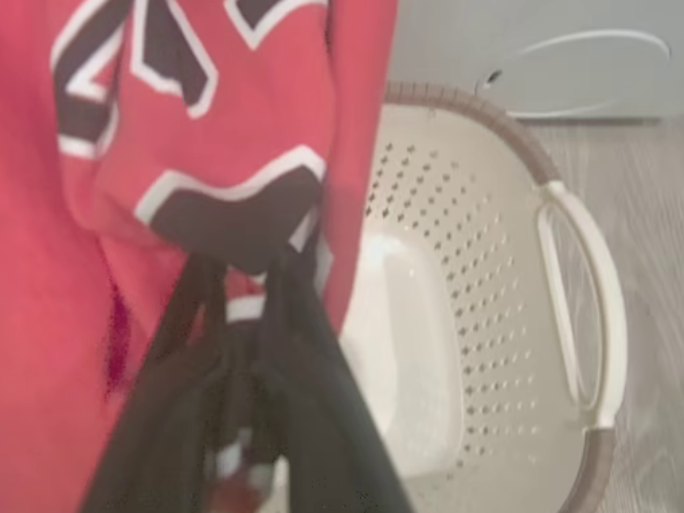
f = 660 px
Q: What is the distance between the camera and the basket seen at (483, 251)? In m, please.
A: approximately 0.416 metres
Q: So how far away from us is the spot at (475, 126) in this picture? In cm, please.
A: approximately 36.3 centimetres
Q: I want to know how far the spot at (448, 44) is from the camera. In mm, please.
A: approximately 393 millimetres
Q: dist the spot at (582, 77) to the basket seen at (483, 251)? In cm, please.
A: approximately 13.7 centimetres
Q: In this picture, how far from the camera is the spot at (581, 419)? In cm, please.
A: approximately 32.1 centimetres
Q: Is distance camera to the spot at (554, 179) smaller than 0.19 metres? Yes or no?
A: no
